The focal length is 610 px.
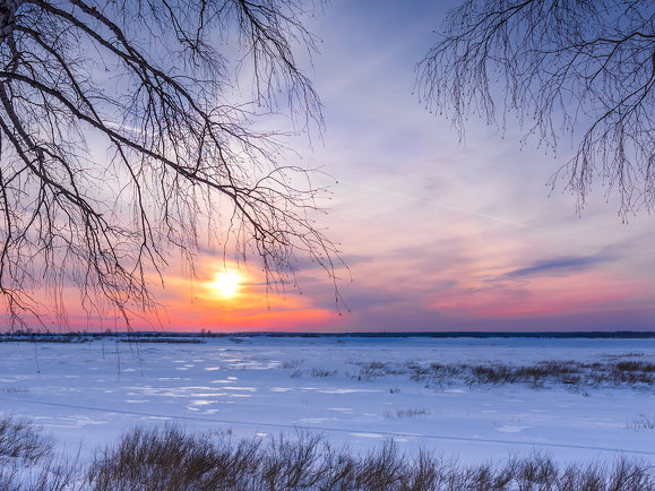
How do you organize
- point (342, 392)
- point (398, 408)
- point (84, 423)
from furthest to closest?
point (342, 392), point (398, 408), point (84, 423)

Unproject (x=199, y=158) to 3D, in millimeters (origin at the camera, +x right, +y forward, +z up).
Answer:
(-764, 3522, 501)

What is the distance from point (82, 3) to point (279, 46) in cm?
113

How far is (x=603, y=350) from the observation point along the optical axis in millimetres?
69260

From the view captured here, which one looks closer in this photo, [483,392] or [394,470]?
[394,470]

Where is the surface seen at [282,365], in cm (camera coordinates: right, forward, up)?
(-294, 3686, -743)

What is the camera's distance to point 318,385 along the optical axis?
2468cm

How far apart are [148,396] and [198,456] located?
35.5 ft

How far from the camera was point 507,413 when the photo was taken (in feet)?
56.4

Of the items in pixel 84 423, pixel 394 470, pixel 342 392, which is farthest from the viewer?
pixel 342 392

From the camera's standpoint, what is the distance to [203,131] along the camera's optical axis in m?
3.55

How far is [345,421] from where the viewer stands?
48.1ft

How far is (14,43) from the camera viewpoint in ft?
10.8

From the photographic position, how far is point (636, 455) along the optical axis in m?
11.5

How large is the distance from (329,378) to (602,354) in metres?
36.5

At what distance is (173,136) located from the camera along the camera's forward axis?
356cm

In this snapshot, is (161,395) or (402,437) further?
(161,395)

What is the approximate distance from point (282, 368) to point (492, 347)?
136 ft

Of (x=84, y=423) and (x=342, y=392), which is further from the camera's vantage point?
(x=342, y=392)

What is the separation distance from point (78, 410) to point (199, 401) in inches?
162

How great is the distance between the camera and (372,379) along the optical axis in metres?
27.4

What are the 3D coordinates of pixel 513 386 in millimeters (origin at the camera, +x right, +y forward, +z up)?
(7045, 25531, -5669)

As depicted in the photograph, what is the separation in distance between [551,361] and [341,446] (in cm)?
3615
